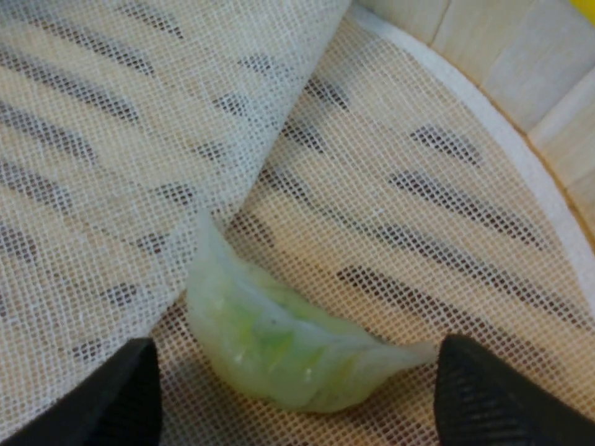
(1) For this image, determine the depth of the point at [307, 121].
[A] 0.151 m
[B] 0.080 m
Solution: A
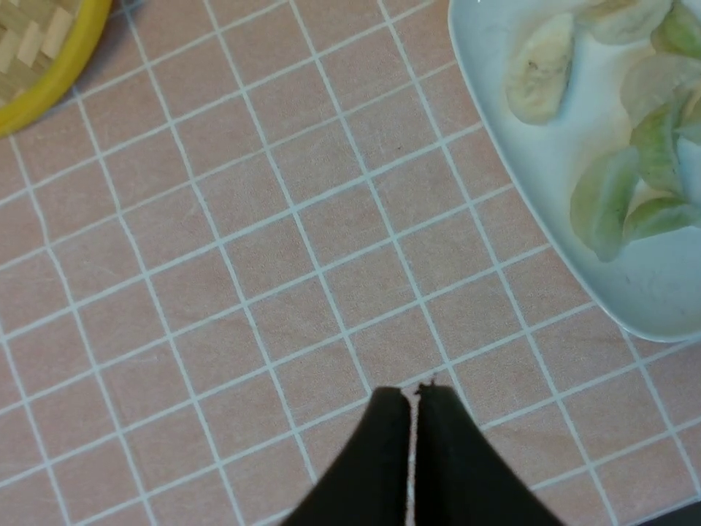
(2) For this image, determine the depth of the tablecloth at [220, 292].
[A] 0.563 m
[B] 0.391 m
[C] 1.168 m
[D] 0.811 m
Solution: B
